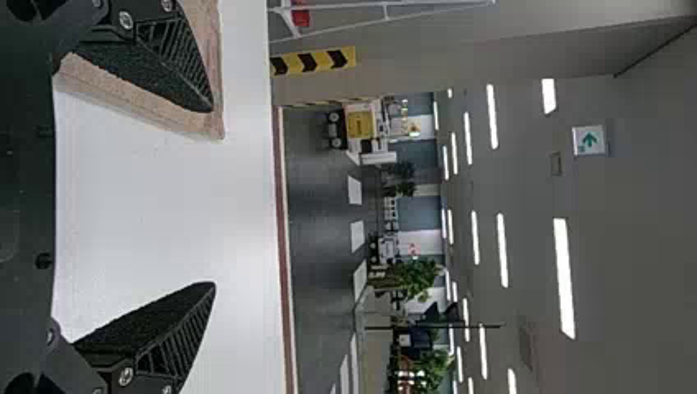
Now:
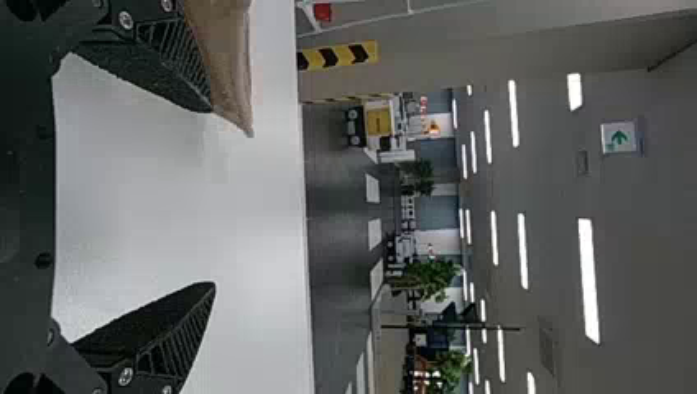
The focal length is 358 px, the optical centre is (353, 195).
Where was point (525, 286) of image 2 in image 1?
[505, 284]
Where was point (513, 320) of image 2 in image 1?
[494, 318]
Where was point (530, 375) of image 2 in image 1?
[511, 371]
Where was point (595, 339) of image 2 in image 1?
[571, 334]
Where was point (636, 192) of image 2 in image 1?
[606, 193]
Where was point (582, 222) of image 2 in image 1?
[557, 222]
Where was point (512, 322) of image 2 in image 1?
[492, 320]
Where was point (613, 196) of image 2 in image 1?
[586, 196]
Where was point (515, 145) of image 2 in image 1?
[494, 147]
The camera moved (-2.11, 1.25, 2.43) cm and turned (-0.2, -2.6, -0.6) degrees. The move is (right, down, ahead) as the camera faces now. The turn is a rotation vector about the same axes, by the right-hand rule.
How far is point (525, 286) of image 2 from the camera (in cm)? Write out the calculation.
Match in image 1: (505, 284)
Lens distortion: small
With the camera's turn undone = (505, 284) rotated by (0.2, 2.6, 0.6) degrees = (523, 286)
Parallax in x = 523 - 525 = -2 px, too small to triangulate
Depth ≈ 604.3 cm
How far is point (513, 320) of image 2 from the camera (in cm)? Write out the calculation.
Match in image 1: (494, 318)
Lens distortion: small
With the camera's turn undone = (494, 318) rotated by (0.2, 2.6, 0.6) degrees = (512, 321)
Parallax in x = 512 - 513 = -1 px, too small to triangulate
Depth ≈ 705.5 cm
